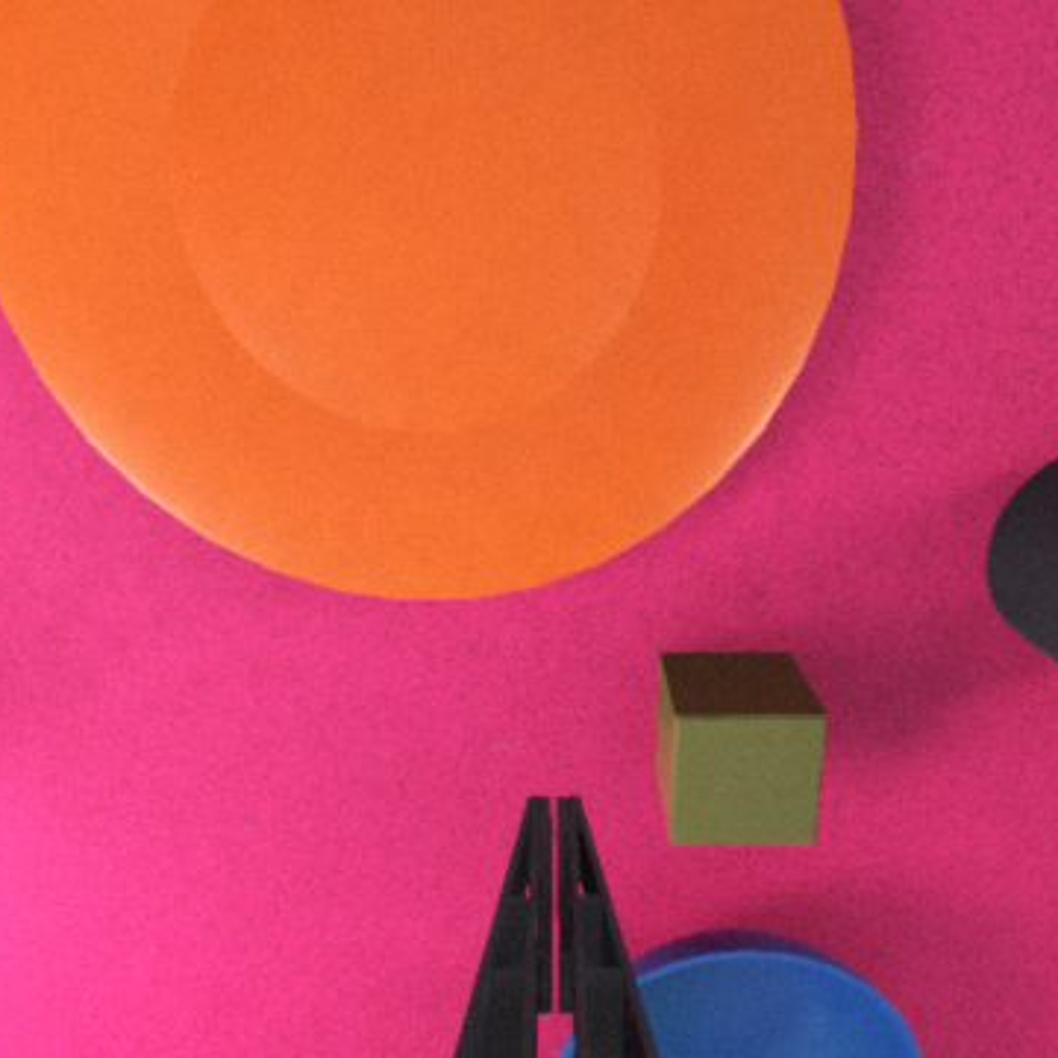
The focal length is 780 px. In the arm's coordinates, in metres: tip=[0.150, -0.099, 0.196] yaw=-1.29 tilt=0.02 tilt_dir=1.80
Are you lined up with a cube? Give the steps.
Cube: pixel (739, 747)
Spot straight below the gripper: (561, 604)
Gap right in the picture ≈ 0.055 m
Gap up in the picture ≈ -0.029 m
Picture right, in the arm's axes = (cos(yaw), sin(yaw)) = (cos(-1.29), sin(-1.29)) = (0.277, -0.961)
Picture up, in the arm's axes = (-sin(yaw), cos(yaw)) = (0.961, 0.277)
Move = gap right × picture right + gap up × picture up = 0.055 × (0.277, -0.961) + (-0.029) × (0.961, 0.277) = (-0.013, -0.061) m
Goal = tip + move = (0.150, -0.099) + (-0.013, -0.061) = (0.137, -0.160) m
Distance to move = √((-0.013)² + (-0.061)²) = 0.062 m
Lined up (within 0.02 m)? 0.062 ≥ 0.02, so no
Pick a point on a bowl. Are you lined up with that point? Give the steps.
Bowl: pixel (762, 1000)
Spot straight below the gripper: (561, 604)
Gap right in the picture ≈ 0.081 m
Gap up in the picture ≈ -0.172 m
Picture right, in the arm's axes = (cos(yaw), sin(yaw)) = (cos(-1.29), sin(-1.29)) = (0.277, -0.961)
Picture up, in the arm's axes = (-sin(yaw), cos(yaw)) = (0.961, 0.277)
Move = gap right × picture right + gap up × picture up = 0.081 × (0.277, -0.961) + (-0.172) × (0.961, 0.277) = (-0.143, -0.125) m
Goal = tip + move = (0.150, -0.099) + (-0.143, -0.125) = (0.007, -0.224) m
Distance to move = √((-0.143)² + (-0.125)²) = 0.190 m
Lined up (within 0.02 m)? 0.190 ≥ 0.02, so no
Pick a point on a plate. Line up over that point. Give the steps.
Plate: pixel (412, 260)
Spot straight below the gripper: (561, 604)
Gap right in the picture ≈ -0.045 m
Gap up in the picture ≈ 0.115 m
Picture right, in the arm's axes = (cos(yaw), sin(yaw)) = (cos(-1.29), sin(-1.29)) = (0.277, -0.961)
Picture up, in the arm's axes = (-sin(yaw), cos(yaw)) = (0.961, 0.277)
Move = gap right × picture right + gap up × picture up = -0.045 × (0.277, -0.961) + 0.115 × (0.961, 0.277) = (0.098, 0.075) m
Goal = tip + move = (0.150, -0.099) + (0.098, 0.075) = (0.248, -0.024) m
Distance to move = √(0.098² + 0.075²) = 0.123 m
Lined up to begin with (within 0.02 m)? 0.123 ≥ 0.02, so no
